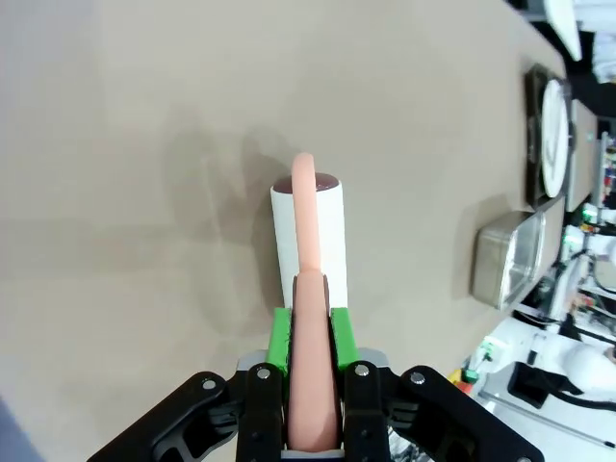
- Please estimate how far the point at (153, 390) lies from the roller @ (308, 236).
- 15.0 cm
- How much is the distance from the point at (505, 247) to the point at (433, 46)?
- 25.9 cm
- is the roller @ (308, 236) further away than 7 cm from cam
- Yes
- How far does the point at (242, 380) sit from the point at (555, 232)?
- 100.1 cm
